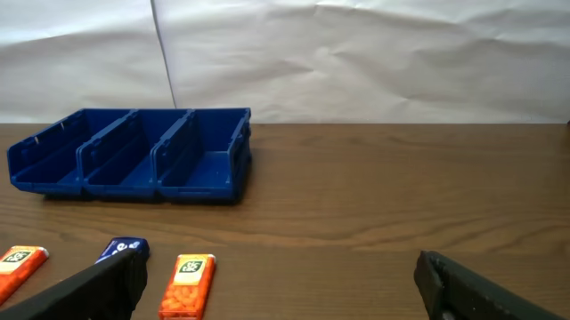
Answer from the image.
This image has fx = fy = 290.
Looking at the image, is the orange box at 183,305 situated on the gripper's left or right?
Left
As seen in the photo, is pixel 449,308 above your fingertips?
No
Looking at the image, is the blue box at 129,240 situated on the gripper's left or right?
Left
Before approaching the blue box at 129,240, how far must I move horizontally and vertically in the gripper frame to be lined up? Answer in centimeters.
16.4 centimeters left / 14.1 centimeters down
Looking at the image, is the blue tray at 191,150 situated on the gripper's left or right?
Left
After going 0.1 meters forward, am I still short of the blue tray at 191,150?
Yes
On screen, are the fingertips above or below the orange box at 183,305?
Above
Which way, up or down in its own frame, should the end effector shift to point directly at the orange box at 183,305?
Down
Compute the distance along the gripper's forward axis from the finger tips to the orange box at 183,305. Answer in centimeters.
8.5 centimeters
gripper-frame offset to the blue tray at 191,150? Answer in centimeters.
14.9 centimeters left / 12.3 centimeters down / 33.0 centimeters forward
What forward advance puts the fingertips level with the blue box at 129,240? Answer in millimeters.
152 millimeters
